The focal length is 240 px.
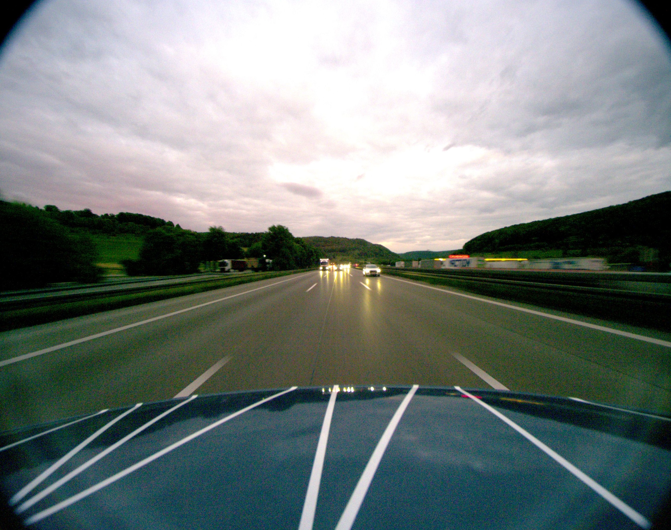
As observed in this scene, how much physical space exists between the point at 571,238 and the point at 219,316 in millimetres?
40888

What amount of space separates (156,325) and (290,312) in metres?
4.04

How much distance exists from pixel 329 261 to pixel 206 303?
66.4m

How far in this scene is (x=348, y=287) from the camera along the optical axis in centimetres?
1672

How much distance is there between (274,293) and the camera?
1481 cm

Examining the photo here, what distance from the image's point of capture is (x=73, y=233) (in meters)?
38.4

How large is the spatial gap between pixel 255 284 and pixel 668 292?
23.0 metres

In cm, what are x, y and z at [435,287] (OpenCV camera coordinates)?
(648, 131, 1551)

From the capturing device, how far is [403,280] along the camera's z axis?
2222cm

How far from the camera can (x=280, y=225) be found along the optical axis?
57729 mm

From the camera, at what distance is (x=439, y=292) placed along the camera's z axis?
12.9m

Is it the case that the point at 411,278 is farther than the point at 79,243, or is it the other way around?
the point at 79,243

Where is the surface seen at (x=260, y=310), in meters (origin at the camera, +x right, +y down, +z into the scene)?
(-2.94, 1.64, 9.06)

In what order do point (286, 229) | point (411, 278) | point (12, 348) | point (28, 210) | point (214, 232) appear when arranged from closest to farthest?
1. point (12, 348)
2. point (411, 278)
3. point (28, 210)
4. point (286, 229)
5. point (214, 232)

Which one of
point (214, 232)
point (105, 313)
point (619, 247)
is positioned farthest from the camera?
point (214, 232)

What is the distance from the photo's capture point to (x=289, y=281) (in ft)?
83.5

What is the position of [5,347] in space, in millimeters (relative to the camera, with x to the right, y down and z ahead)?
(-7582, 1831, 5395)

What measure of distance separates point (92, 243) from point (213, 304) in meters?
45.9

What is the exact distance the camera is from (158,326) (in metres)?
7.02

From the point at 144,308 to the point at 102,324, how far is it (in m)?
3.08

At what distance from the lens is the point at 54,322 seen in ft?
25.4

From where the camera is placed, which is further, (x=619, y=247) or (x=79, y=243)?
(x=79, y=243)
